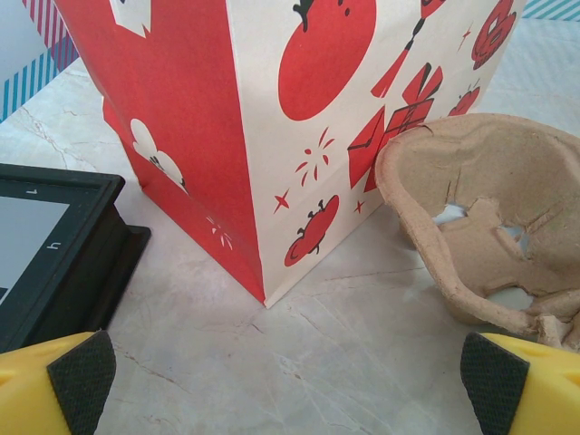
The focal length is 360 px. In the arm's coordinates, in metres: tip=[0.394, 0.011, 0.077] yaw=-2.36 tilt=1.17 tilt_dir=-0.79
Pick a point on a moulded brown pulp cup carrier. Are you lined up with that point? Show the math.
Moulded brown pulp cup carrier: pixel (508, 168)
Spot straight below the gripper: (285, 410)
Offset right in the image ≈ 0.112 m
Offset up in the image ≈ 0.100 m
Image right, in the arm's axes = (cos(yaw), sin(yaw)) = (cos(-2.36), sin(-2.36)) = (-0.710, -0.704)
Image up, in the arm's axes = (-sin(yaw), cos(yaw)) = (0.704, -0.710)
Move = offset right × image right + offset up × image up = 0.112 × (-0.710, -0.704) + 0.100 × (0.704, -0.710) = (-0.009, -0.150) m
Goal = tip + move = (0.394, 0.011) + (-0.009, -0.150) = (0.385, -0.139) m
Length of the move = √((-0.009)² + (-0.150)²) = 0.150 m
Lined up (within 0.02 m)? 0.150 ≥ 0.02, so no
